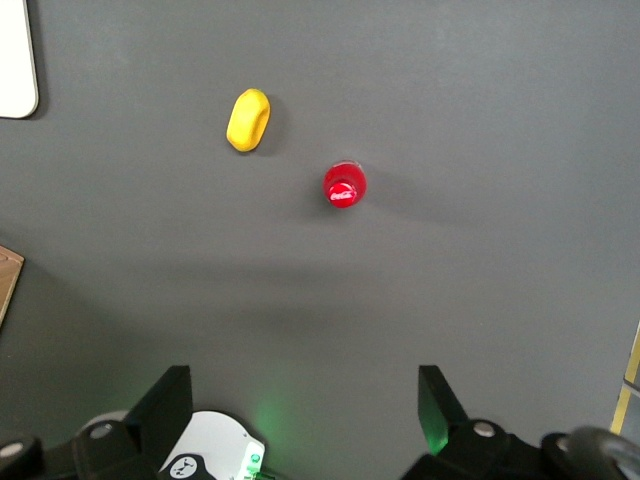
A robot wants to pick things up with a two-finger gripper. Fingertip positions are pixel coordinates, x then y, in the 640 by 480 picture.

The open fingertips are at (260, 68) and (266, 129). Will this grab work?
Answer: No

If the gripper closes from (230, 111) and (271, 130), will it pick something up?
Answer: Yes

